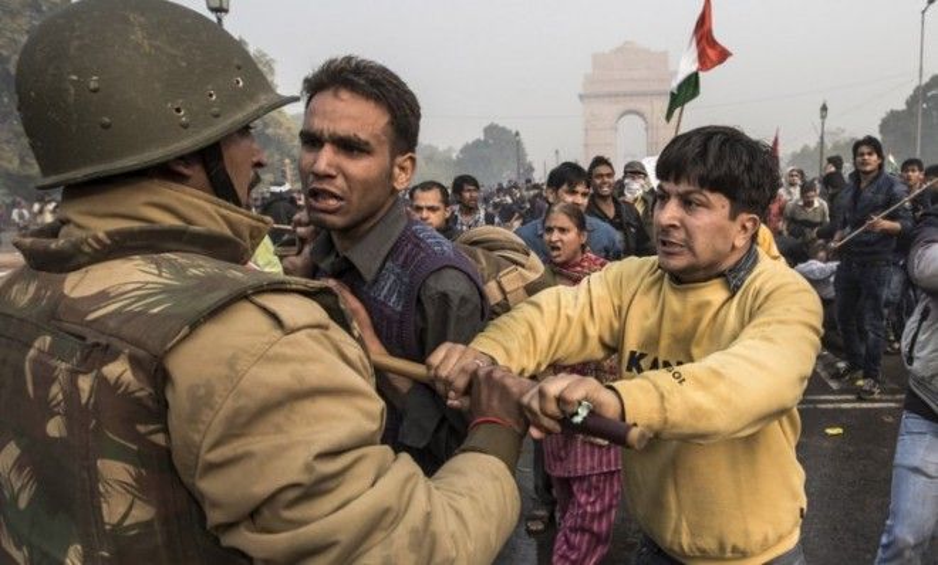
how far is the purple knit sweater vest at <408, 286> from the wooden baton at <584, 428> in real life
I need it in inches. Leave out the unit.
22
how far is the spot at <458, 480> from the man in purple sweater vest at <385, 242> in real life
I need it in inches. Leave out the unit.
26
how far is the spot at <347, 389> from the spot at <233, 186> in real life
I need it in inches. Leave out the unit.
20
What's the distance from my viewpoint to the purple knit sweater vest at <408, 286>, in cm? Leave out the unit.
224
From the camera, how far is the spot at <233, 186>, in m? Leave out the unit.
1.96
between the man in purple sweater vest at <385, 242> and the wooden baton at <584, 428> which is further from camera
man in purple sweater vest
